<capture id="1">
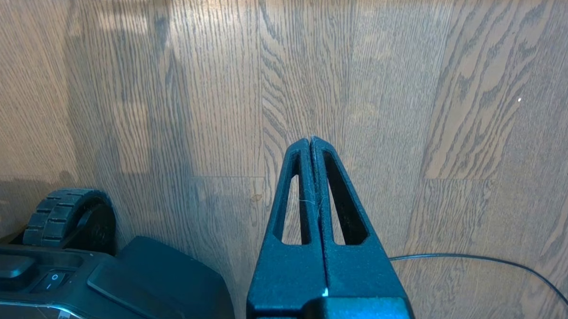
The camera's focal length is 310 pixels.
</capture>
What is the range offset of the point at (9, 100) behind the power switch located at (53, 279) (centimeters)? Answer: 13 cm.
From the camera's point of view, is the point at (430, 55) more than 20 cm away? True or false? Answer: True.
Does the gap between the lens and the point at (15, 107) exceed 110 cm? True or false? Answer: False.
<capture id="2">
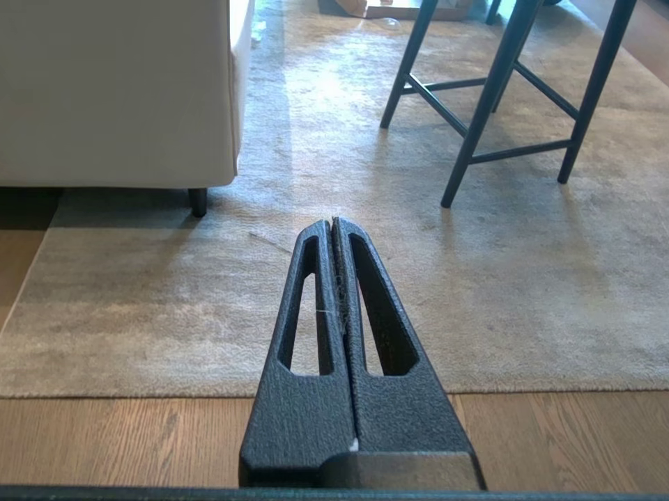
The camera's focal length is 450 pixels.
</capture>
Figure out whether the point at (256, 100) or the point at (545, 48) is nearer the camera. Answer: The point at (256, 100).
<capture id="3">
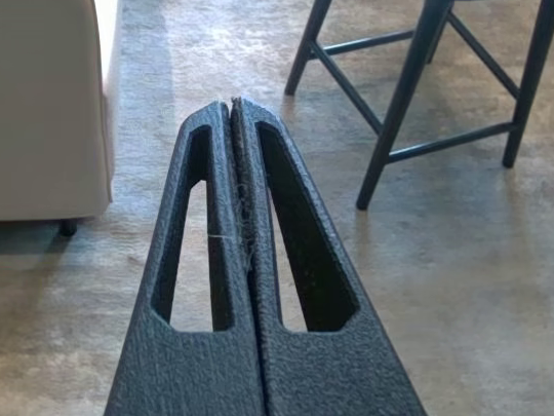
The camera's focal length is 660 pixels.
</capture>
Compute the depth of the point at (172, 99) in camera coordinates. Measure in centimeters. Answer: 156 cm.
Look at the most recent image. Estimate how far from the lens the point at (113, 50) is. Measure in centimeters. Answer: 112 cm.
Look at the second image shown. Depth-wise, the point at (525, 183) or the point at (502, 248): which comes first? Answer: The point at (502, 248).
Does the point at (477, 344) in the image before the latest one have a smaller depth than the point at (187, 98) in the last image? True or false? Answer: True.
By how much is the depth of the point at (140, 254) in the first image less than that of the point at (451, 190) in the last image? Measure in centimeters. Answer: 104 cm.
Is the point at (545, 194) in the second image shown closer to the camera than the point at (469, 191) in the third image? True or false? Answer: True.
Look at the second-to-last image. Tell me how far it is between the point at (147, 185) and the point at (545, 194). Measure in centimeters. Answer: 101 cm.
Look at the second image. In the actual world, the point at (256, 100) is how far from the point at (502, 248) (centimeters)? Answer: 86 cm.
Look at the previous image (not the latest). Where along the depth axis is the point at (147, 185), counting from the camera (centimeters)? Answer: 89 cm.
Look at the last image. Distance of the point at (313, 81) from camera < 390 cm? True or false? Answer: True.
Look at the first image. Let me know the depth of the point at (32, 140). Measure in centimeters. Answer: 50 cm.
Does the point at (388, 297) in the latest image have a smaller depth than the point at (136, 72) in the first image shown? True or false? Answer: False.
